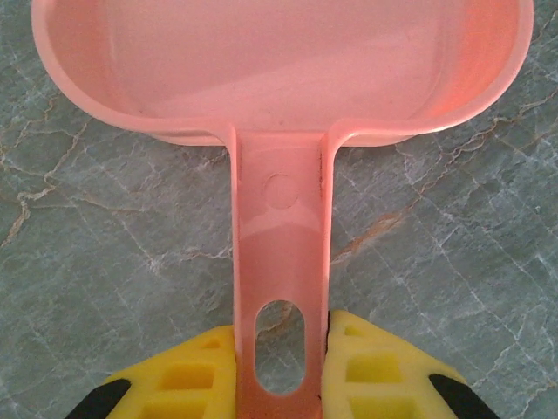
From the viewpoint of this photo, the pink dustpan located at [288, 71] is 5 inches away.
By my estimate, the spot at [34, 298] is 5 inches from the camera.
Out of the spot at [256, 36] and the spot at [469, 116], closest to the camera is the spot at [469, 116].
The spot at [120, 271] is at a depth of 5 inches.
